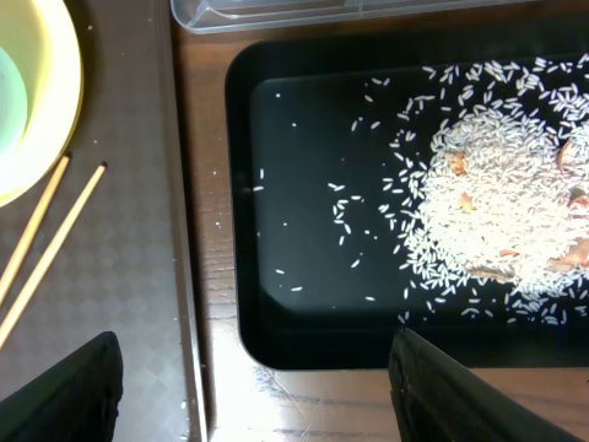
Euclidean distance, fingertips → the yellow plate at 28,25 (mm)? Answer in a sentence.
The yellow plate at 28,25 is located 282mm from the end effector's fingertips.
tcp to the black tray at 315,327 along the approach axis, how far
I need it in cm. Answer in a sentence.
Measured along the approach axis, the fingertips are short of the black tray at 315,327 by 14.0cm.
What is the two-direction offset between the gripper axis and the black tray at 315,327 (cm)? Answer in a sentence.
The alignment correction needed for the black tray at 315,327 in the end effector's frame is 4.4cm to the right and 10.4cm down.
